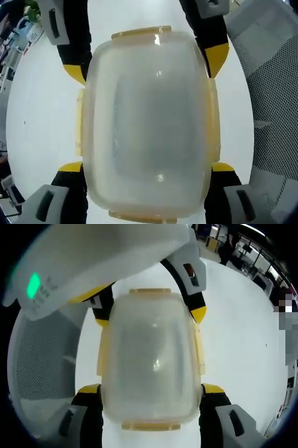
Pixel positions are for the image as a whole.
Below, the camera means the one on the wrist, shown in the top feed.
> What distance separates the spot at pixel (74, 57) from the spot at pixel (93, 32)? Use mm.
The distance is about 207mm.
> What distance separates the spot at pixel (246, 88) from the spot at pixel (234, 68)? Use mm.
The distance is about 39mm.
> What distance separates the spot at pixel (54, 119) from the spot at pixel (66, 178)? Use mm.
The distance is about 193mm.
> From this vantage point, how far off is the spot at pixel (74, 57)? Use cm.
Around 7.4cm.
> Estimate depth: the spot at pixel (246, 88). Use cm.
It's about 13.2cm away.
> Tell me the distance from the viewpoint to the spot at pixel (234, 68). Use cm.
Roughly 14.0cm.
